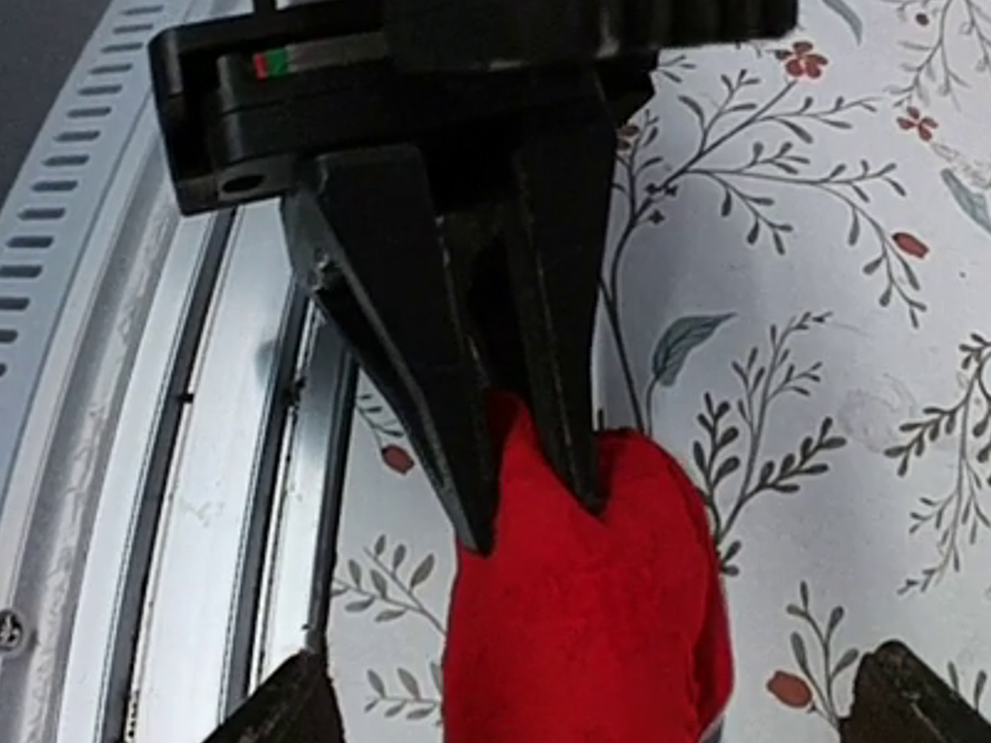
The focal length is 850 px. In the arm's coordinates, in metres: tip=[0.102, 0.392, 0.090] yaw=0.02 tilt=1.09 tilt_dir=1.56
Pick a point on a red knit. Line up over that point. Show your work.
Red knit: pixel (590, 637)
Spot straight below the gripper: (586, 722)
Gap right in the image ≈ 0.000 m
Gap up in the image ≈ 0.014 m
Image right, in the arm's axes = (cos(yaw), sin(yaw)) = (cos(0.02), sin(0.02)) = (1.000, 0.020)
Image up, in the arm's axes = (-sin(yaw), cos(yaw)) = (-0.020, 1.000)
Move = gap right * image right + gap up * image up = 0.000 * (1.000, 0.020) + 0.014 * (-0.020, 1.000) = (0.000, 0.014) m
Target = tip + move = (0.102, 0.392) + (0.000, 0.014) = (0.102, 0.406) m
Distance to move = sqrt(0.000^2 + 0.014^2) = 0.014 m
Lined up already (within 0.02 m)? 0.014 < 0.02, so yes
